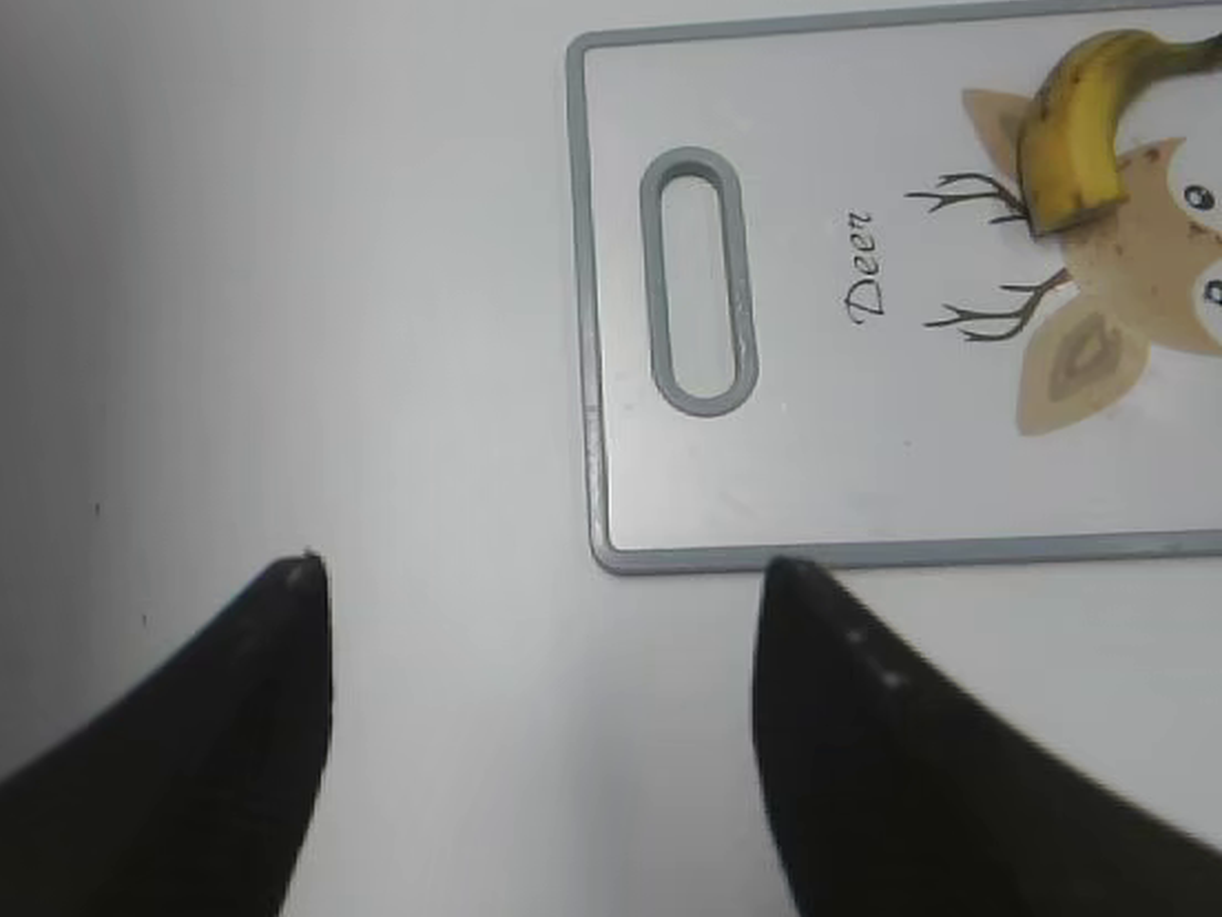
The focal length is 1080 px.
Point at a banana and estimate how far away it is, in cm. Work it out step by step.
Pixel: (1072, 184)
Edge pixels: (1030, 218), (1156, 38)
Apparent size = √((1156 − 1030)² + (218 − 38)²) = 220 px
Physical size ≈ 8.3 cm
Depth = focal length × physical size ÷ apparent size = 1080 × 8.3 ÷ 220 = 40.7 cm
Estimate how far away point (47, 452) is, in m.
0.441
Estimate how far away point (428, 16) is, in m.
0.478
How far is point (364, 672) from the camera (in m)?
0.406
